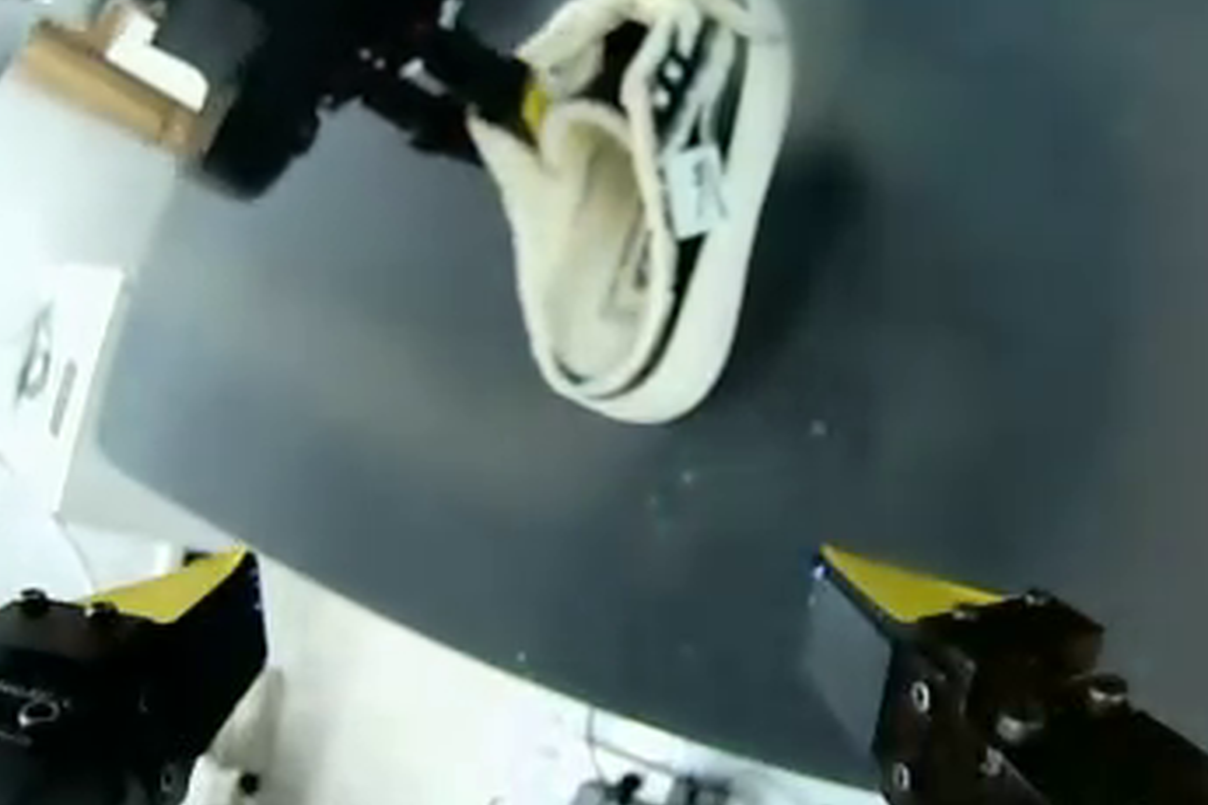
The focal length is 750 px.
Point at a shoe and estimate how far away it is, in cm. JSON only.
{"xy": [674, 61], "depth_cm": 28.6}
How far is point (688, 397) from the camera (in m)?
0.31
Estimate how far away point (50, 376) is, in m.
1.18
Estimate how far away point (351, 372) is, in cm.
46.2
